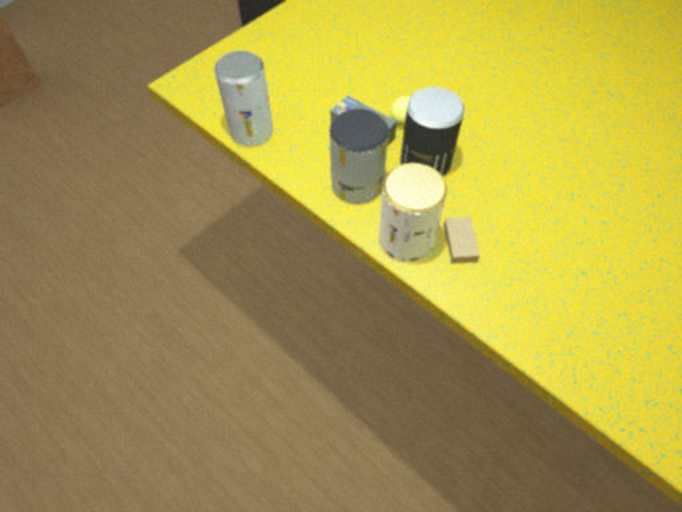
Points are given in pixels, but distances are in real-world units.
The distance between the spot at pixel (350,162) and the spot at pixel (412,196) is 4.0 in.
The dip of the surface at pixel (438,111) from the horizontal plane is 0°.
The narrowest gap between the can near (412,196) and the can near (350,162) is 1.5 in.
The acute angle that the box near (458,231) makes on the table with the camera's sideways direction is 86°.
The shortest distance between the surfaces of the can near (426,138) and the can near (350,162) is 1.3 in.
